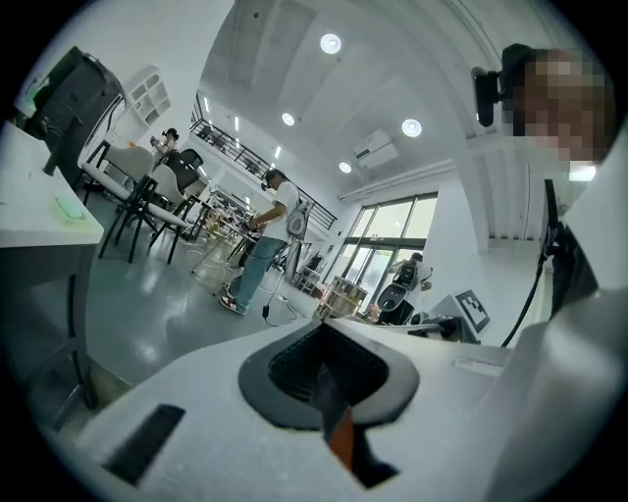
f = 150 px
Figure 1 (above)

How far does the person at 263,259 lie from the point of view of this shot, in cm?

128 cm.

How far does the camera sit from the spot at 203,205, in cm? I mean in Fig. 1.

213 cm.

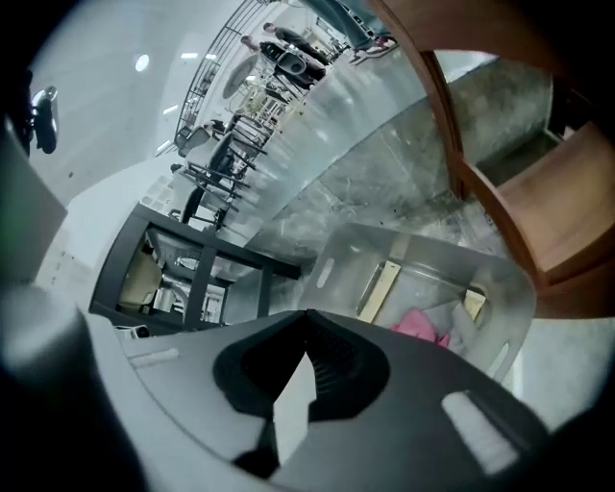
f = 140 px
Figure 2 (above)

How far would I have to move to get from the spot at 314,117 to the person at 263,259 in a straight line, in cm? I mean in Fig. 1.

612 cm.

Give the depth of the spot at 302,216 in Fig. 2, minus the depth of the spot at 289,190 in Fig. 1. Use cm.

-89 cm.

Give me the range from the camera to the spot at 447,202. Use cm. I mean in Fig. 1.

287 cm.

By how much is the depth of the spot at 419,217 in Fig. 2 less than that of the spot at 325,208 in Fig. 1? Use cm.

667 cm.

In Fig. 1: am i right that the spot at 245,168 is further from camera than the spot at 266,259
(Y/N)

Y.

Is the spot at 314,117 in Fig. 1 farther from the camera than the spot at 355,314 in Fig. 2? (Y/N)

Y.

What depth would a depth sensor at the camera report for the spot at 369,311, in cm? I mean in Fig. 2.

41 cm.

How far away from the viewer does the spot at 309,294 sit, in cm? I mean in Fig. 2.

34 cm.

